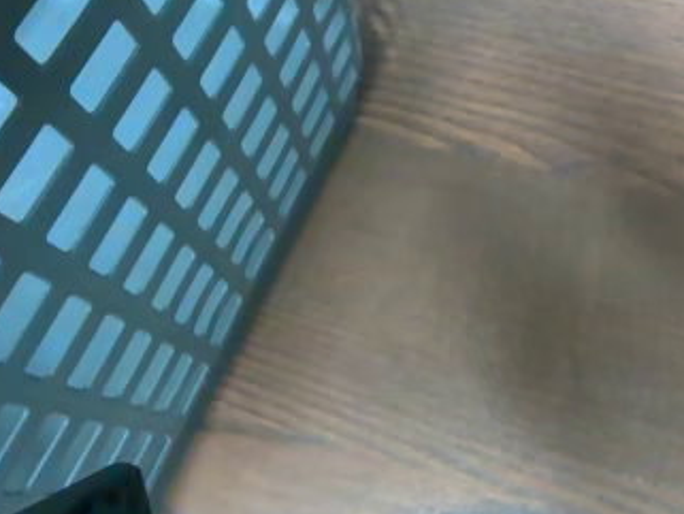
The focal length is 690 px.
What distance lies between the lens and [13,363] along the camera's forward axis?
0.22 metres

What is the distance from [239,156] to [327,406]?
0.15 metres

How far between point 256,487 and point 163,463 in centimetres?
5.2

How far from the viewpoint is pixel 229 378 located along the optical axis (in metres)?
0.39

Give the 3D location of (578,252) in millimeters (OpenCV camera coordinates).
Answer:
(131, -2, 369)

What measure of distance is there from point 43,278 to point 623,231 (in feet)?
0.93

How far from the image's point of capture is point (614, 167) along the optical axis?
0.38 m

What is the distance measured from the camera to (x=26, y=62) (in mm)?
186

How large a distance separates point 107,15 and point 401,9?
11.44 inches

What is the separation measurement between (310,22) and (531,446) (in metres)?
0.23

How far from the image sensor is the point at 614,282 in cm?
35.8

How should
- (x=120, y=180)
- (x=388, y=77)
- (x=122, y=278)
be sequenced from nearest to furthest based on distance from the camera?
1. (x=120, y=180)
2. (x=122, y=278)
3. (x=388, y=77)

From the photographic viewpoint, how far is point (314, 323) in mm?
393

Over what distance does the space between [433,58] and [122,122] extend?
0.855 feet

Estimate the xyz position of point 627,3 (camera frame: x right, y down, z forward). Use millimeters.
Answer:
(182, -163, 418)

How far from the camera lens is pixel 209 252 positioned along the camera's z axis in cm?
30.5

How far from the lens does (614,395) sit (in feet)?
1.11

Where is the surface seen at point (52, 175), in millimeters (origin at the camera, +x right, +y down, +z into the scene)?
(-77, -22, 207)

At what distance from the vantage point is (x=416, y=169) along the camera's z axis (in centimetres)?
41.2

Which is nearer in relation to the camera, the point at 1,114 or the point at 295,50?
the point at 1,114

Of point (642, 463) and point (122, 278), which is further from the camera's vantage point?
point (642, 463)

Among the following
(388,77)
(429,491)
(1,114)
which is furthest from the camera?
(388,77)

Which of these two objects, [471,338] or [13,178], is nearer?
[13,178]
